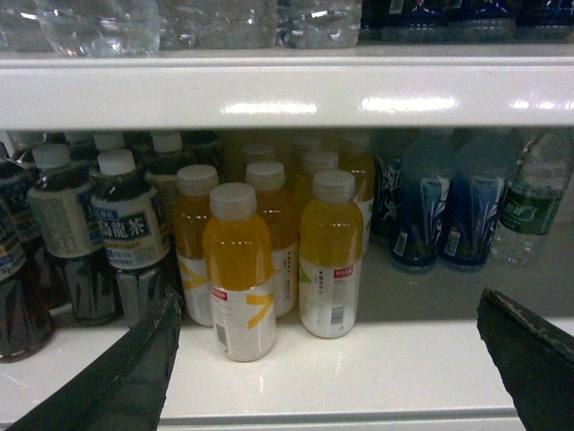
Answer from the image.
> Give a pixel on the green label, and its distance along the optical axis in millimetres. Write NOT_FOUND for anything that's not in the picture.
(x=529, y=208), 479 mm
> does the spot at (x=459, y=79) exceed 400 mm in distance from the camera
no
